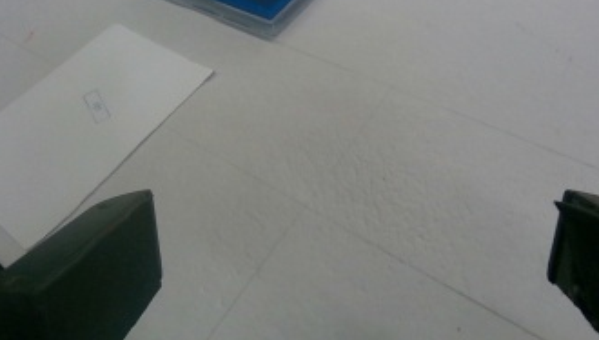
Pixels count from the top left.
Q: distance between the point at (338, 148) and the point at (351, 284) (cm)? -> 7.5 centimeters
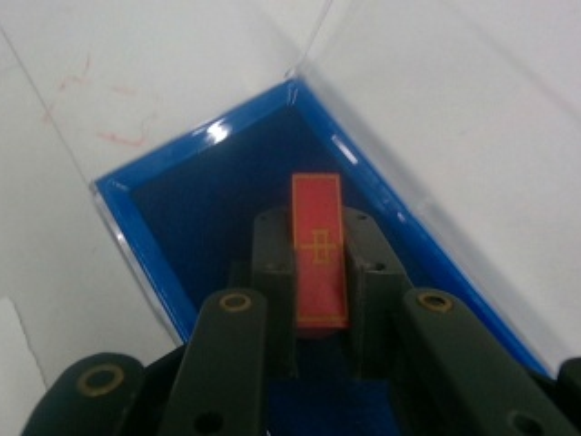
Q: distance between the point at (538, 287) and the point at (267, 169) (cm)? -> 10.3 centimeters
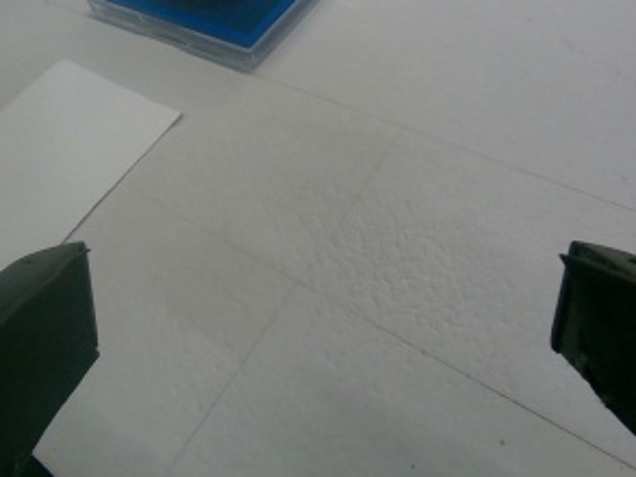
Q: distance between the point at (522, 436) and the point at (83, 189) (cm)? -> 21.4 centimeters
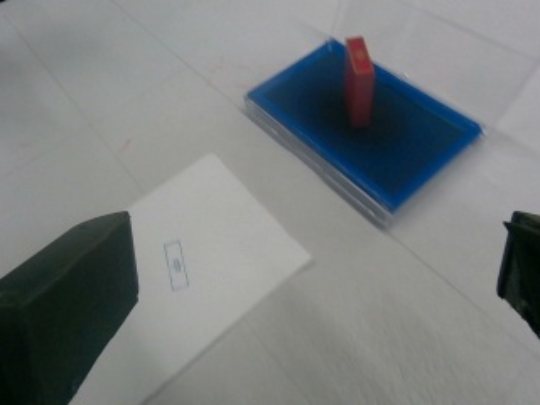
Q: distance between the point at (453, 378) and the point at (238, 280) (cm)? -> 11.5 centimeters
